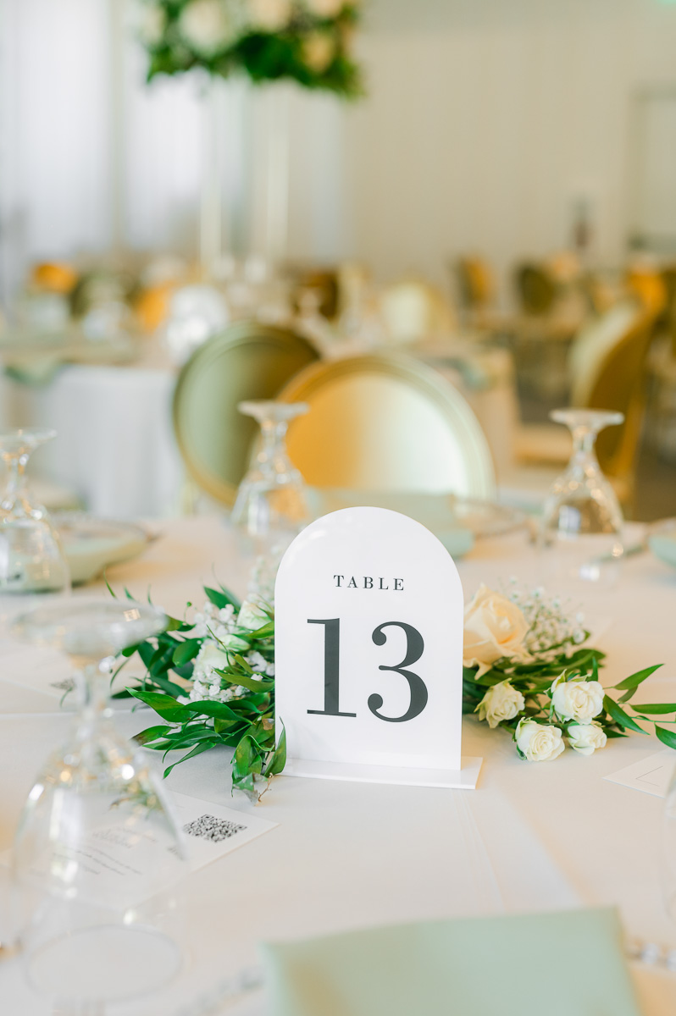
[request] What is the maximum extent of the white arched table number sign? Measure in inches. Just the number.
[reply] 7.0
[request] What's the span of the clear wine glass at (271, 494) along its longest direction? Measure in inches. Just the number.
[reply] 6.8
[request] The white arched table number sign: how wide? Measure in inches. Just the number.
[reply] 4.7
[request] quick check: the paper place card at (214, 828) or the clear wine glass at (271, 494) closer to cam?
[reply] paper place card
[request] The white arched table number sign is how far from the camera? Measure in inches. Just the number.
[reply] 43.6
